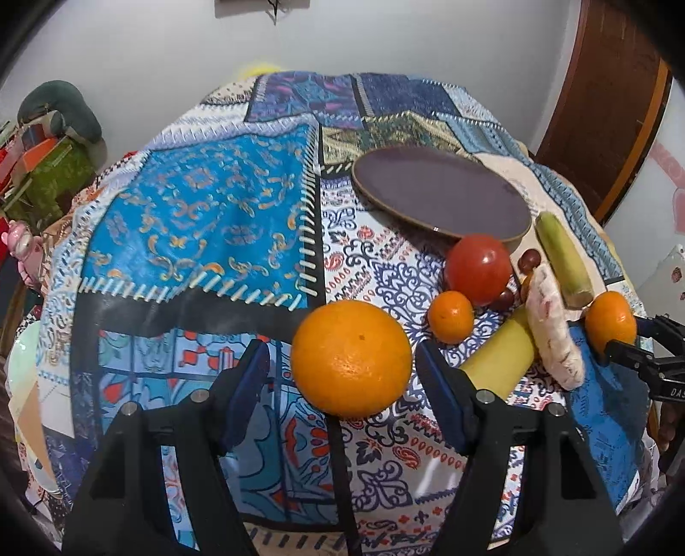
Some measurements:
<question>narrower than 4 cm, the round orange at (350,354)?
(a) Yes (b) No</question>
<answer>b</answer>
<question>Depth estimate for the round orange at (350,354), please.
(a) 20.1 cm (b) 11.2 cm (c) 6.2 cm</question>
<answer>b</answer>
